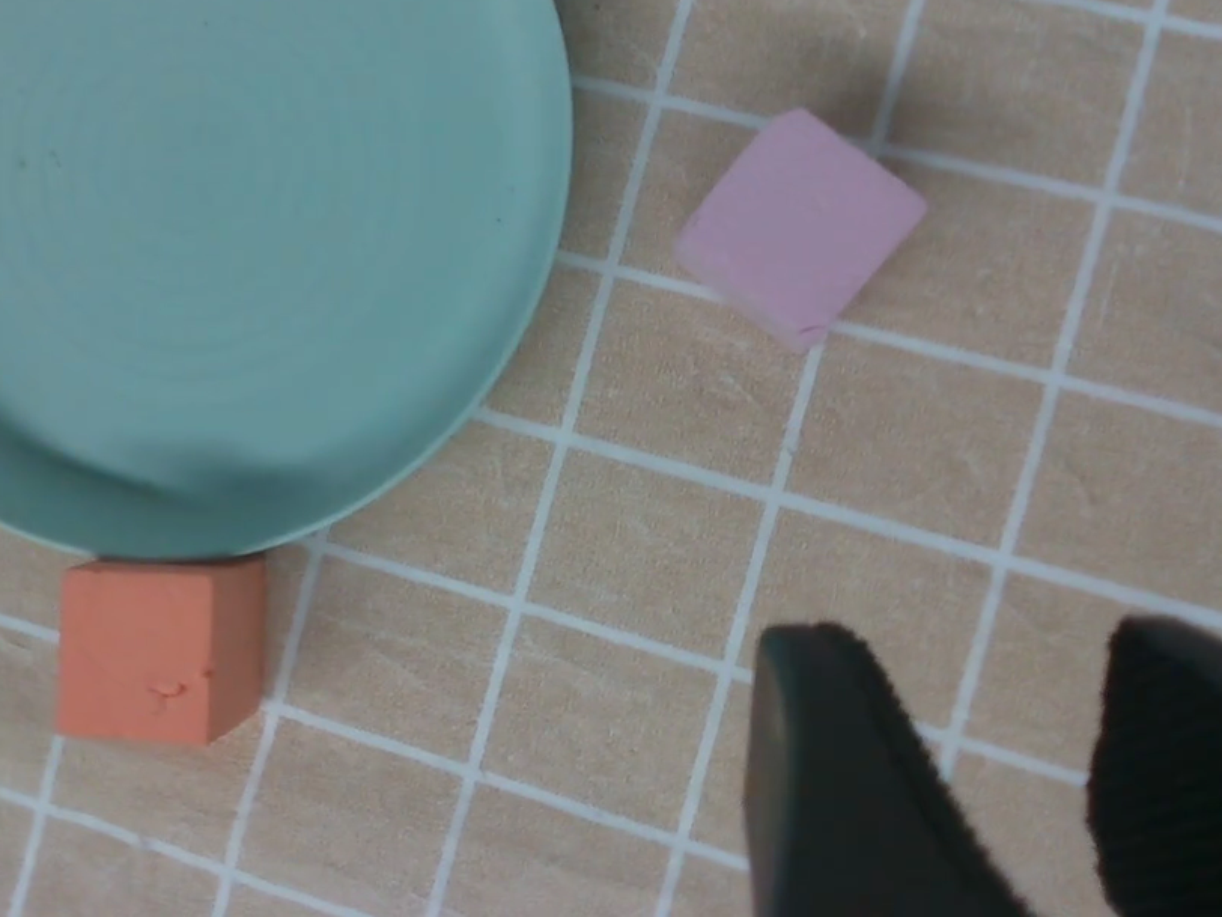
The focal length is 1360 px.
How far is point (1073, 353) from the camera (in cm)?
29.0
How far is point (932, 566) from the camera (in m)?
0.294
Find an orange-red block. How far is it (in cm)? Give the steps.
Pixel: (161, 651)
Edges: (59, 646), (266, 650)
Size in pixels = √((266 - 59)² + (650 - 646)²) = 207 px
True size ≈ 4.7 cm
Distance = focal length · true size / size in pixels = 1360 · 4.7 / 207 = 30.9 cm
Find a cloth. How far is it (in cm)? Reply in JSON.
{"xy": [989, 654], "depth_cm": 29.1}
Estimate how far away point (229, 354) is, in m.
0.323
